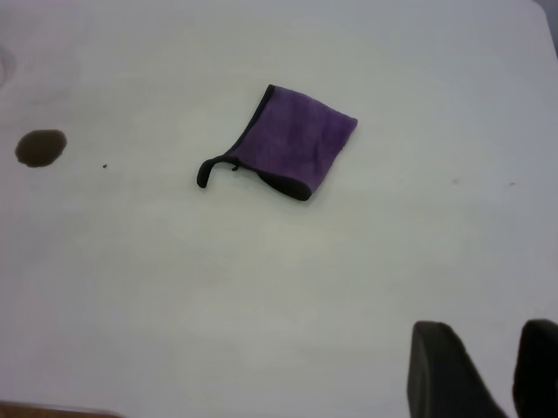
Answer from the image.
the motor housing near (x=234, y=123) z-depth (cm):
Motor housing not visible.
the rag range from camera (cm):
57
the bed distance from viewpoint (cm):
No bed in view.
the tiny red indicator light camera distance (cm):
Not in frame.
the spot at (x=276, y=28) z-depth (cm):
67
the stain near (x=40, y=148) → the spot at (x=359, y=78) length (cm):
37
